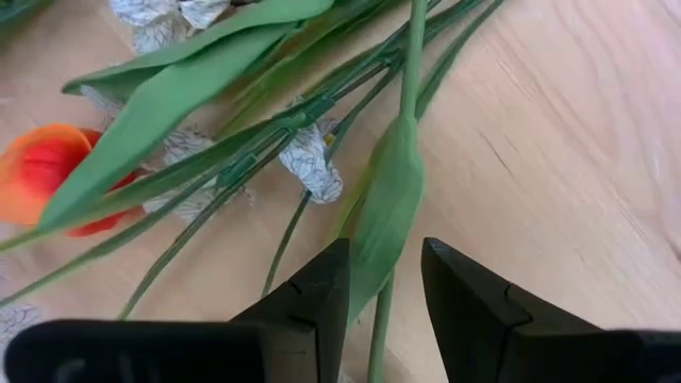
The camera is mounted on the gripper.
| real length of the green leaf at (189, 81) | 7 cm. |
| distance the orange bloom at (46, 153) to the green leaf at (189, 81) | 5 cm. |
